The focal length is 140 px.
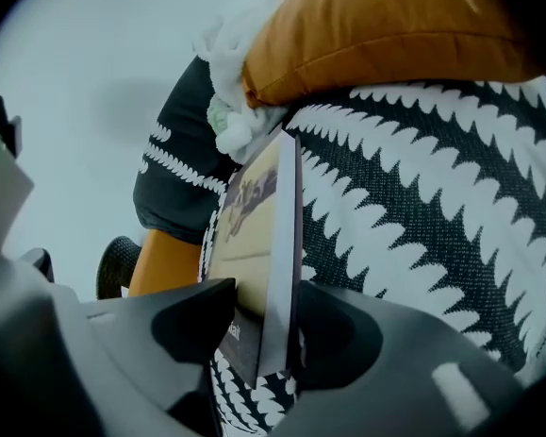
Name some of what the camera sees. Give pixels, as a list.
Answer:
- book (270, 208)

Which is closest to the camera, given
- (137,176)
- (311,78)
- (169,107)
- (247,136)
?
(311,78)

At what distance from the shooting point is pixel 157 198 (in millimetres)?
376

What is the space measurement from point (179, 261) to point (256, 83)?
47.4 centimetres

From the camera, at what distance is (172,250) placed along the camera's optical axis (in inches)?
15.09

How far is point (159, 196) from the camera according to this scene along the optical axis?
0.373m

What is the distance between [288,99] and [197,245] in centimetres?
47.3

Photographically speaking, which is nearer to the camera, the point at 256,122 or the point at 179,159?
the point at 256,122

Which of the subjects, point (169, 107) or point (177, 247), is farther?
point (177, 247)

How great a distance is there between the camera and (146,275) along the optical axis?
0.298m

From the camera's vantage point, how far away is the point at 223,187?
1.308 feet

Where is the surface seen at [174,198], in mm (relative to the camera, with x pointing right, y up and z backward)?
(-296, 57, -382)

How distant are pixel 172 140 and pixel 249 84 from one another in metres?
0.270

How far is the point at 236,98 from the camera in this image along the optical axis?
206 millimetres

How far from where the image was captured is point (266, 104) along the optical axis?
207mm

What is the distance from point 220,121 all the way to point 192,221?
1.023ft

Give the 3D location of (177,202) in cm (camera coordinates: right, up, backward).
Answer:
(-29.0, 4.6, -38.8)

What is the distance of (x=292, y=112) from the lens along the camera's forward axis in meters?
0.203
